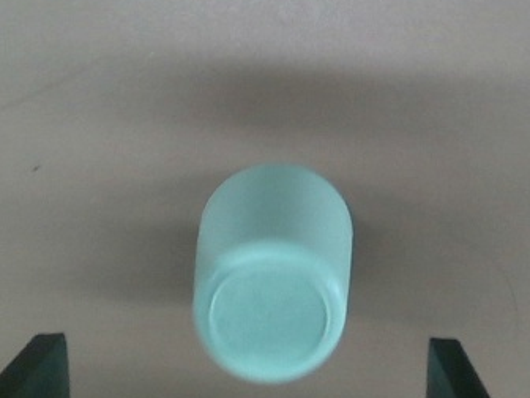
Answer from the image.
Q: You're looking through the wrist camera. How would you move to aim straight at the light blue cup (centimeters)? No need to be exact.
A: right 0 cm, up 1 cm
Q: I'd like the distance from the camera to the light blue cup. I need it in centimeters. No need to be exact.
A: 22 cm
